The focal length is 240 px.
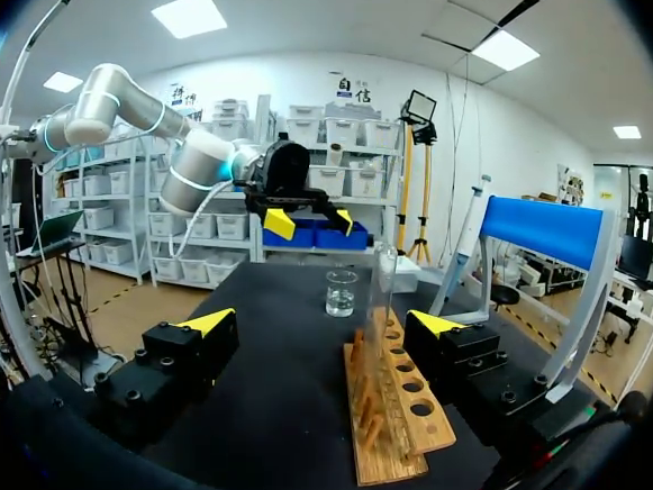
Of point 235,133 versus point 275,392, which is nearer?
point 275,392

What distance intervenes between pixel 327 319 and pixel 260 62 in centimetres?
274.9

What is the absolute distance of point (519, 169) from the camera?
2.352 metres

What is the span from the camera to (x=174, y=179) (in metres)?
0.365

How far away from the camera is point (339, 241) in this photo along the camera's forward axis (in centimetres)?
188.7

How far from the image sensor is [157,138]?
1691 mm

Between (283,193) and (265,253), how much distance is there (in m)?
1.832

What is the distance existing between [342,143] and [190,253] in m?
1.789

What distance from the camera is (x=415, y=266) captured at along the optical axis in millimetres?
608

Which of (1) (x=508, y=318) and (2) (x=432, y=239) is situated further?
(2) (x=432, y=239)

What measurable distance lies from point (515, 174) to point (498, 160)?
0.385 metres

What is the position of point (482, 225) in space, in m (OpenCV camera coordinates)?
(0.273, -0.030, 0.349)

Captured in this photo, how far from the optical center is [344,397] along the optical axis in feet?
0.864

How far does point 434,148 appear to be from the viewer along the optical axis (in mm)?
2274

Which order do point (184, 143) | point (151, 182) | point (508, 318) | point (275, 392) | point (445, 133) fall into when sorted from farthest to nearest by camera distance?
point (445, 133)
point (151, 182)
point (508, 318)
point (184, 143)
point (275, 392)

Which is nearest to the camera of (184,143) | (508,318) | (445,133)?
(184,143)

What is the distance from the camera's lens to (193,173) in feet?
1.218

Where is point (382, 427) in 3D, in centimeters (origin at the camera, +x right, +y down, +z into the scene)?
(6.0, 19.6, 19.3)

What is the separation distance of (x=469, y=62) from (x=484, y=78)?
1.401 ft

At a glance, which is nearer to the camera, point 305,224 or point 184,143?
point 184,143

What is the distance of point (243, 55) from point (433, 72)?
225.2 cm

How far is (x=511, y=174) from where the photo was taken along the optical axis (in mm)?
2371

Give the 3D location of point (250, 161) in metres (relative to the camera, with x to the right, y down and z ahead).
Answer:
(-0.137, -0.149, 0.392)
